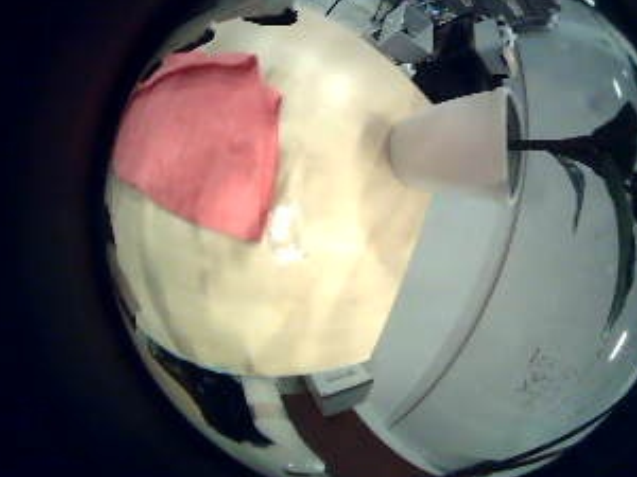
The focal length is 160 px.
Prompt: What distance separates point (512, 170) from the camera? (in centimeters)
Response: About 11.2cm

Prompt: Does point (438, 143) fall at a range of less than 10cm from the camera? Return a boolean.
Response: False

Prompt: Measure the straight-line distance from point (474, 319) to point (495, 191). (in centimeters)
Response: About 71.3cm

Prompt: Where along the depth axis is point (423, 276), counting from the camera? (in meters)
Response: About 0.730m

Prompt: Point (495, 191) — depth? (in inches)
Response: About 4.1in

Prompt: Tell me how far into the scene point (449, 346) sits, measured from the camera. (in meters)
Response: About 0.537m

